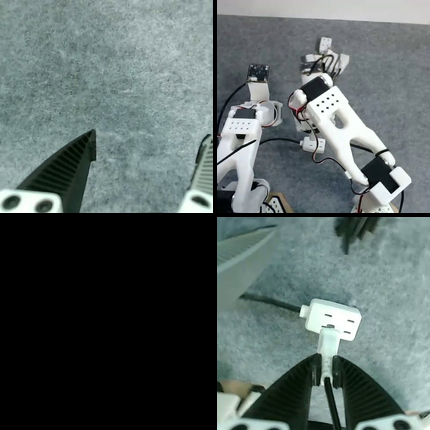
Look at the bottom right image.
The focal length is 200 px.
Say the depth of the white outlet block at (334, 319). In inches, please.
Answer: 7.2 inches
distance the point at (295, 280) and the white outlet block at (334, 319)
In inches, please.
Answer: 2.0 inches
Distance from the point at (357, 235) to the point at (239, 248), in inches?
Answer: 3.9 inches
How far off is the point at (264, 232) from whoever took this picture, in inches?
Answer: 4.7 inches
Check which of the point at (281, 340) and the point at (239, 248) is farther from the camera.
Answer: The point at (281, 340)
